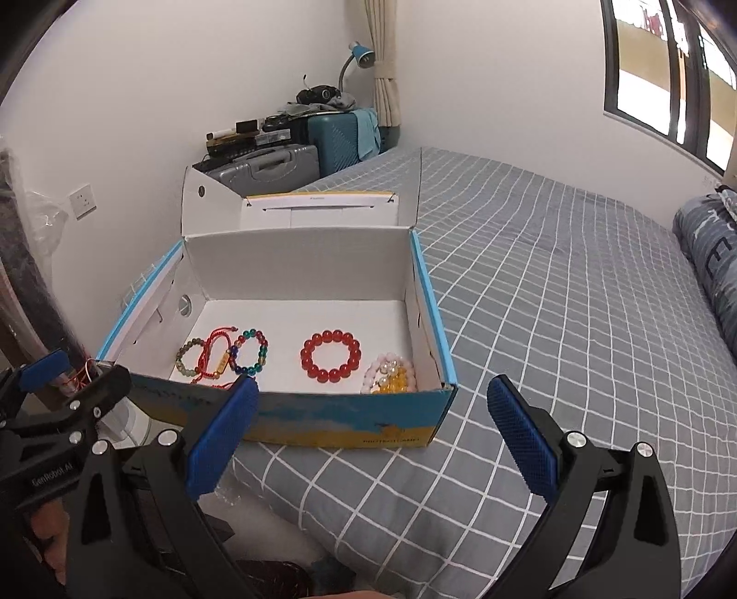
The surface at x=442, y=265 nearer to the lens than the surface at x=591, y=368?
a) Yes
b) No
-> b
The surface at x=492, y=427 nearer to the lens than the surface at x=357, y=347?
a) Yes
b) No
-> a
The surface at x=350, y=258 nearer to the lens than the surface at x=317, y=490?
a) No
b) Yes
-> a
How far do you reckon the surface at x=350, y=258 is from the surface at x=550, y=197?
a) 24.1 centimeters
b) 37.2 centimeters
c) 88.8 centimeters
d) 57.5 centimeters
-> c
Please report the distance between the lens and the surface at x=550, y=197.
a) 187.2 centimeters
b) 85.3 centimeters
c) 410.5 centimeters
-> b
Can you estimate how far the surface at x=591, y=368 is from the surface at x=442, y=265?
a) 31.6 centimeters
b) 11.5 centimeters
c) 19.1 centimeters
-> a
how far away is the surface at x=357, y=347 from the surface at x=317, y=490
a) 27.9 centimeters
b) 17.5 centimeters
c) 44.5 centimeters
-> b
